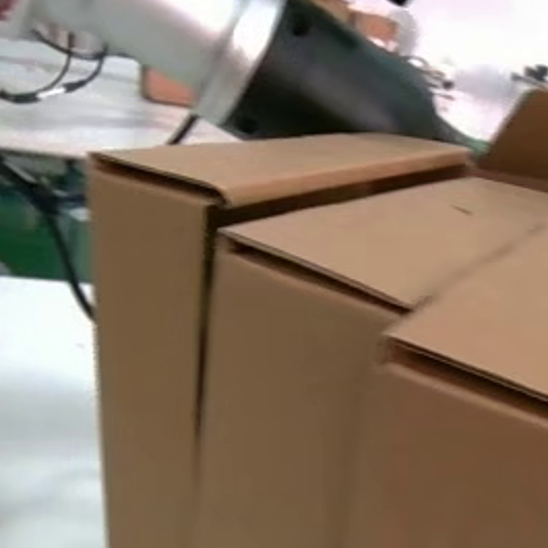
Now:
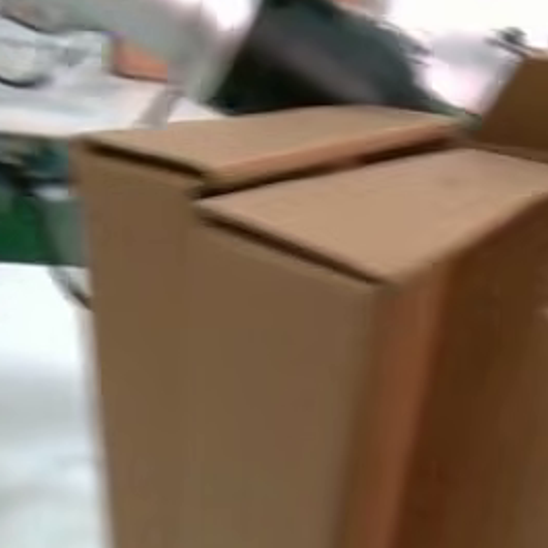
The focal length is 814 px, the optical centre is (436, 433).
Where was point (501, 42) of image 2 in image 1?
[525, 78]
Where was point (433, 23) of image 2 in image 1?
[458, 58]
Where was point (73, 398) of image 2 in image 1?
[87, 412]
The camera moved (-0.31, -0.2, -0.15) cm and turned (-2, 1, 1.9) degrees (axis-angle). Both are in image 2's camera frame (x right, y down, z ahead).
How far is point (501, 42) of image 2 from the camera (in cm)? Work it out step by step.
Match in image 1: (525, 78)
Lens distortion: small
With the camera's turn undone = (525, 78) rotated by (2, -1, -1.9) degrees = (500, 42)
Disparity in x = 500 - 501 = -1 px, too small to triangulate
Depth by eye: about 480.7 cm
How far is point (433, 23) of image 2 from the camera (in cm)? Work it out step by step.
Match in image 1: (458, 58)
Lens distortion: small
With the camera's turn undone = (458, 58) rotated by (2, -1, -1.9) degrees = (431, 23)
Disparity in x = 431 - 433 = -2 px, too small to triangulate
Depth by eye: about 463.2 cm
